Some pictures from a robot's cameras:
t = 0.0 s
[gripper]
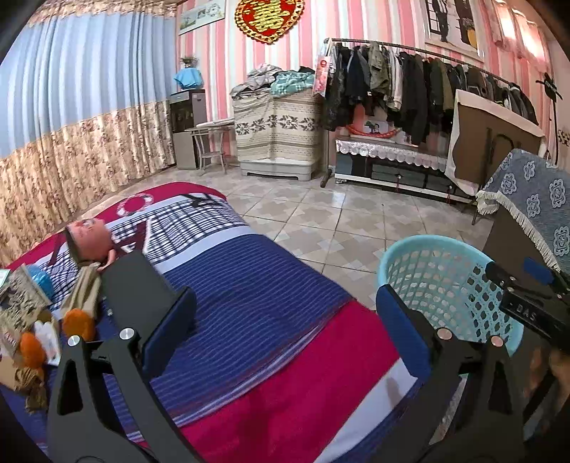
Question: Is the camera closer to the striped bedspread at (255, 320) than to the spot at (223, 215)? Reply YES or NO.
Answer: YES

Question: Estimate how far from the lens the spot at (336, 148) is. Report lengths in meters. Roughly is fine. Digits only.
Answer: 2.0

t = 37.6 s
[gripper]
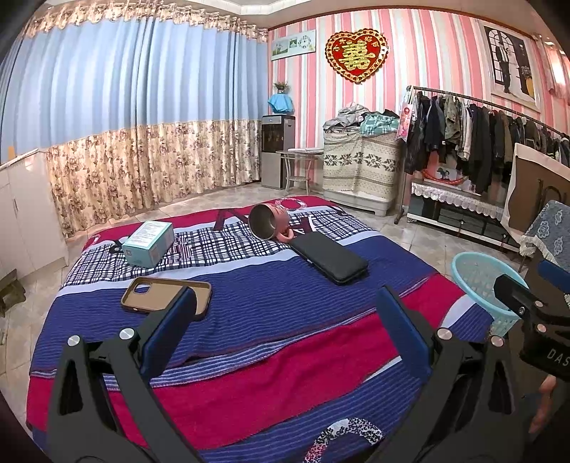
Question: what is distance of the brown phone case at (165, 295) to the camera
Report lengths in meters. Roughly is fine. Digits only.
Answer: 0.3

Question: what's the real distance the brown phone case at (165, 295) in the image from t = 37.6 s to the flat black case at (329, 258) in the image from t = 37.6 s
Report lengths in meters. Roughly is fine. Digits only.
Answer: 0.3

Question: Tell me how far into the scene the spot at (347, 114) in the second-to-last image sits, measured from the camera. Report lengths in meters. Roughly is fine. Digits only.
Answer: 1.7

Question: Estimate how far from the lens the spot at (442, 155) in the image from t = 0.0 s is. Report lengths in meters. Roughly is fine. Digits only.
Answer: 1.6

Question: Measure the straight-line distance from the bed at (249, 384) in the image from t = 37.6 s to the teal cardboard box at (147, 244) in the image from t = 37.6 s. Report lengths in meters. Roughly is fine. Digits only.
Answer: 0.3

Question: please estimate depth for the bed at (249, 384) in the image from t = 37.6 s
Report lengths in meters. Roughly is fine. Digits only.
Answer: 0.2

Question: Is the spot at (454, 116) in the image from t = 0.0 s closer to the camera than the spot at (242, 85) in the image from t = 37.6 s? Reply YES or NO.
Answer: YES

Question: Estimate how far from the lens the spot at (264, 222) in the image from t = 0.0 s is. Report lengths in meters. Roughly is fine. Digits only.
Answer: 1.4

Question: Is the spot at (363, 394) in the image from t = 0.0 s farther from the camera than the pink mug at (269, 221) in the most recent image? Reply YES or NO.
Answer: NO

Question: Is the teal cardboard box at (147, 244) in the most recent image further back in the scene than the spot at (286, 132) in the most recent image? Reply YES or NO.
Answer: NO

